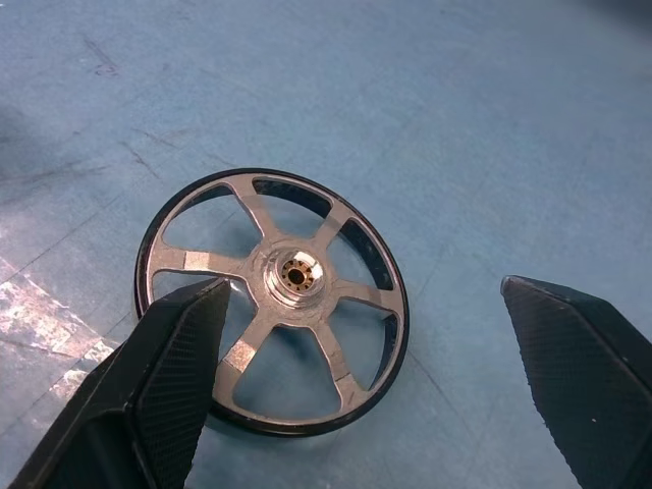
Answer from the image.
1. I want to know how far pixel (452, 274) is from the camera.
0.166 m.
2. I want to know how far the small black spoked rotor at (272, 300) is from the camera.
0.112 m.
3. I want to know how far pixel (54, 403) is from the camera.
0.114 m.
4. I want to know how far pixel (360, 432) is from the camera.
0.128 m.
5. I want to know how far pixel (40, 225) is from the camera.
0.139 m.
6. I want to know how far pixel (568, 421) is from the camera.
0.075 m.
